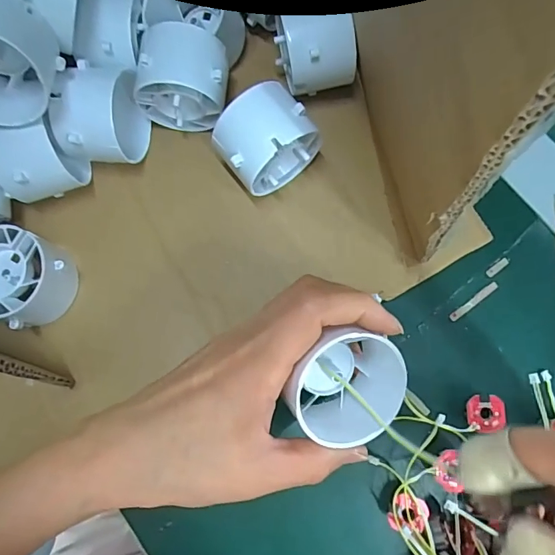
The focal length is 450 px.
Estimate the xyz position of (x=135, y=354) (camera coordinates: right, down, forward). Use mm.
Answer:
(-81, 44, 255)

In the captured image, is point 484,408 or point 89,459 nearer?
point 89,459

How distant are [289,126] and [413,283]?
4.41 inches

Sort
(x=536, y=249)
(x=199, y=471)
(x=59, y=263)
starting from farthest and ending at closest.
(x=536, y=249)
(x=59, y=263)
(x=199, y=471)

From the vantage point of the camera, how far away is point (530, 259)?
0.261 metres

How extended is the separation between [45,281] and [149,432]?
10.5cm

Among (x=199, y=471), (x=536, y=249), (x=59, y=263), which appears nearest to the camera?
(x=199, y=471)

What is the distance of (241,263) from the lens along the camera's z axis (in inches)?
10.26

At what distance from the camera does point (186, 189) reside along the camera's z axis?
0.887 feet

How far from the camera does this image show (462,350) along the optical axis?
0.256 meters

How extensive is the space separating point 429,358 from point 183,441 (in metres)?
0.151

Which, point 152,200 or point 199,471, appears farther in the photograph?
point 152,200

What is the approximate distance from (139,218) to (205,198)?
4.1cm

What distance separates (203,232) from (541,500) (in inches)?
8.01

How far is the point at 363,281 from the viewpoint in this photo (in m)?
0.254

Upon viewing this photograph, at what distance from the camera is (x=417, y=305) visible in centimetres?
25.9

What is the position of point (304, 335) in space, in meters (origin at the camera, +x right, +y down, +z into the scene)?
(0.010, 0.022, 0.167)

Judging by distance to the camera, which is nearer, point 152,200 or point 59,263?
point 59,263

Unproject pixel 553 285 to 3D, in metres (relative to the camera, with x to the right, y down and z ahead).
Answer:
(0.159, 0.005, 0.258)

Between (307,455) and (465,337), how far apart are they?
127mm

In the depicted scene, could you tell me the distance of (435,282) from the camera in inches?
10.26

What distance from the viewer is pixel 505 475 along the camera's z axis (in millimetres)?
124

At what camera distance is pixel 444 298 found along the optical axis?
0.260 meters
